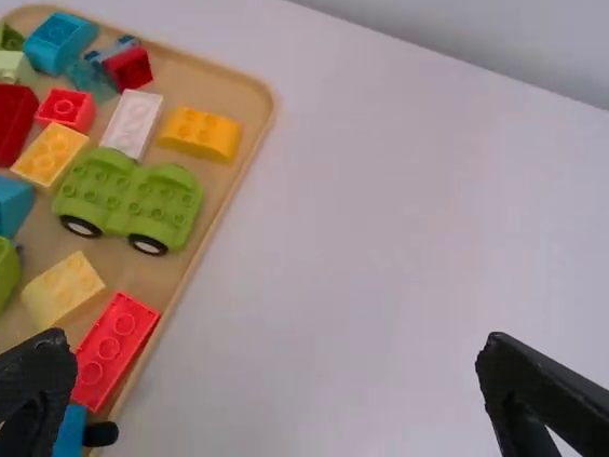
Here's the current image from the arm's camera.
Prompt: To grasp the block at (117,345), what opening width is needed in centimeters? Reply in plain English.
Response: Close to 3.4 centimetres.

